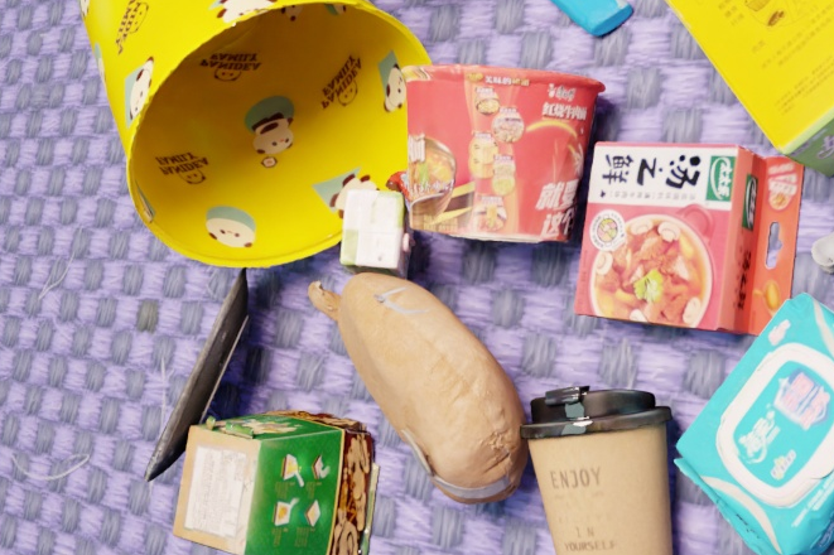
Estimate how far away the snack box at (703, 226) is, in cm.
71.7
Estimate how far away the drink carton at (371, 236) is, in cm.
82.1
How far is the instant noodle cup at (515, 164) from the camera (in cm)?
77.1
